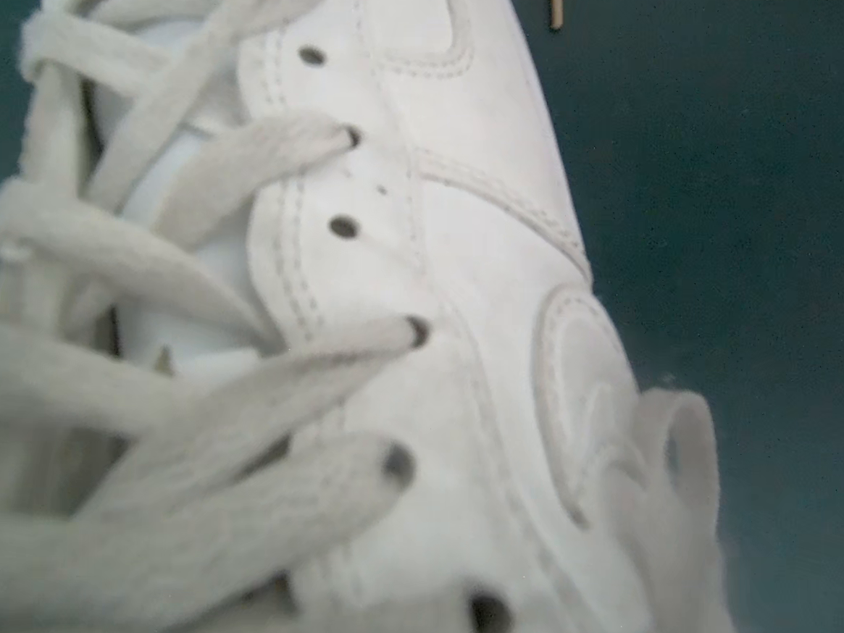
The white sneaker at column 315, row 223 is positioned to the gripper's left.
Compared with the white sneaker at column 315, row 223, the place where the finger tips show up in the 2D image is lower.
